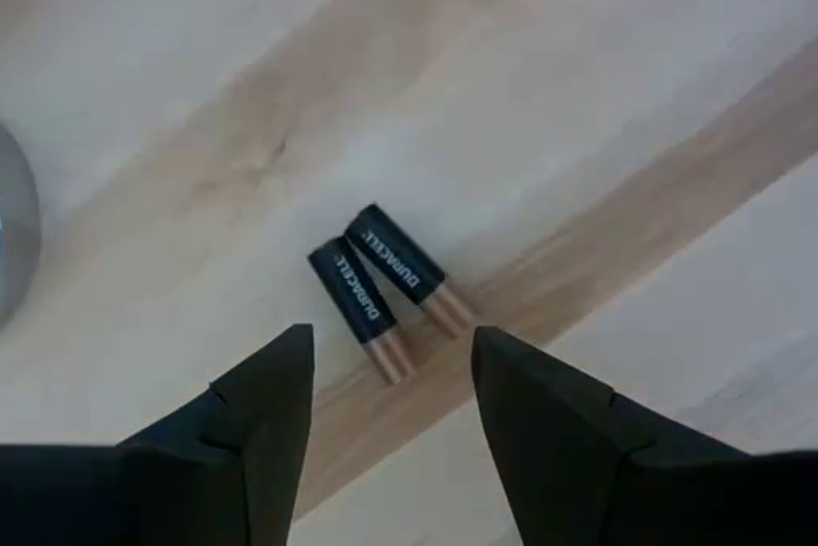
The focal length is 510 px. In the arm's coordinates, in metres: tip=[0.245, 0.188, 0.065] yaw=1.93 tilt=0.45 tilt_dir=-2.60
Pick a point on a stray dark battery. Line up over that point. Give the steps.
Stray dark battery: pixel (348, 284)
Where the gripper would land: (396, 342)
Offset right in the image ≈ -0.014 m
Offset up in the image ≈ 0.018 m
Image right, in the arm's axes = (cos(yaw), sin(yaw)) = (cos(1.93), sin(1.93)) = (-0.352, 0.936)
Image up, in the arm's axes = (-sin(yaw), cos(yaw)) = (-0.936, -0.352)
Move = offset right × image right + offset up × image up = -0.014 × (-0.352, 0.936) + 0.018 × (-0.936, -0.352) = (-0.012, -0.019) m
New position = tip + move = (0.245, 0.188) + (-0.012, -0.019) = (0.233, 0.169) m
Length of the move = √((-0.012)² + (-0.019)²) = 0.022 m
Lined up before moving (within 0.02 m)? 0.022 ≥ 0.02, so no
